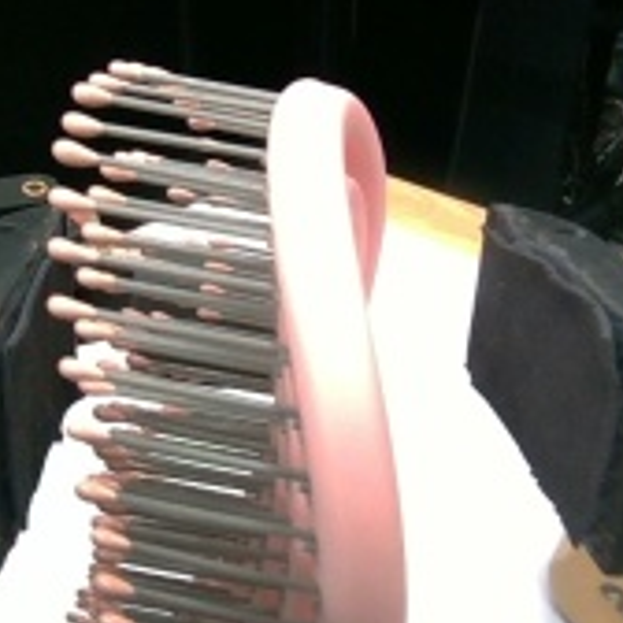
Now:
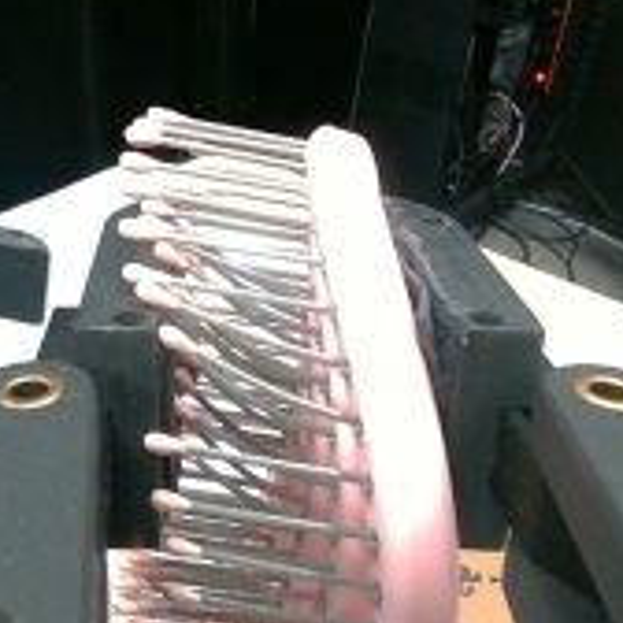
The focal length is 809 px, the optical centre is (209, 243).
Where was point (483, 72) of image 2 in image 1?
[599, 78]
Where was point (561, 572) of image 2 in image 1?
on the gripper
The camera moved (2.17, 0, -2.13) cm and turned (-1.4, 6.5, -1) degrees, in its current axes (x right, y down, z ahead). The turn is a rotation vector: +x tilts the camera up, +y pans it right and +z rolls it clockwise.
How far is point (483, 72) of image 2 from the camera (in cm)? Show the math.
Same point in image 1: (599, 78)
Lens distortion: small
Corrected for the turn = (599, 78) rotated by (1.4, -6.5, 1) degrees = (496, 71)
Disparity in x = 496 - 483 = 13 px
Pixels from centre = 496 - 209 = 287 px
Depth = (focal length · move right - pixels from centre · move ahead) / disparity = (809 · 2.17 - 287 · (-2.13)) / 13 = (1755.53 - (-611.31)) / 13 = 2366.84 / 13 = 182.1 cm
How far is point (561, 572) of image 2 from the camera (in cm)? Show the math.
Same point in image 1: it moves with the camera, so can't triangulate
Estimated depth ≈ 7.3 cm
